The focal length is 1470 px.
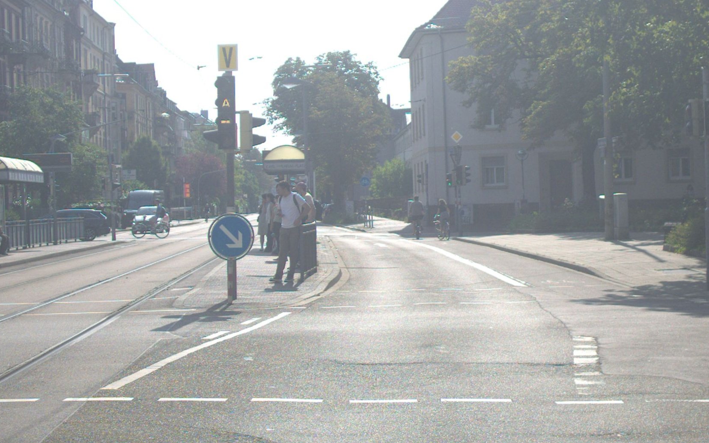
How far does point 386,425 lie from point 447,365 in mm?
3817

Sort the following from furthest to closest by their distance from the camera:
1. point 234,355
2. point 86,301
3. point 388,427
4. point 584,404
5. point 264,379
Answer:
point 86,301 > point 234,355 > point 264,379 > point 584,404 > point 388,427

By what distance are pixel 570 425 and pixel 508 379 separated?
2387 millimetres

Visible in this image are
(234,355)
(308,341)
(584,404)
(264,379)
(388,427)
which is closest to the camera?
(388,427)

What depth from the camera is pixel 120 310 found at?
20.3 m

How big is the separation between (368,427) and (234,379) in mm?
2738

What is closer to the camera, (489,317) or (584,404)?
(584,404)

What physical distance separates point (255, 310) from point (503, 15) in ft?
163

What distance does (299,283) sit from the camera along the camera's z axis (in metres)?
25.4

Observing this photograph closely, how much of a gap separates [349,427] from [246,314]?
10.1 metres

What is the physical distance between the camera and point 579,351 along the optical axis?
47.5 feet

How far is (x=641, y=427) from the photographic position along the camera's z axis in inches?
378

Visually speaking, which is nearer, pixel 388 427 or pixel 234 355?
pixel 388 427

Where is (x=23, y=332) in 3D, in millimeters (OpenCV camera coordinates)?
(-3911, 1301, 17355)

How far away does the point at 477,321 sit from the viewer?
1776cm

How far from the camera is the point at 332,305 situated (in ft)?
68.7

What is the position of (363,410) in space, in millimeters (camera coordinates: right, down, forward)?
(62, 1330, 10410)

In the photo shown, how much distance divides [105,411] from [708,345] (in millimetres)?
6896

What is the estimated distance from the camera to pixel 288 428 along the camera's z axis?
9645 millimetres

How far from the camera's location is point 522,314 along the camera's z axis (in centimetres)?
1903

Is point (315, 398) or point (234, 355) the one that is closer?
point (315, 398)

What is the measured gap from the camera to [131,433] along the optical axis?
9.33 meters

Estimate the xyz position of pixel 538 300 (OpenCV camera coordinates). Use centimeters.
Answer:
(273, 116, 2170)
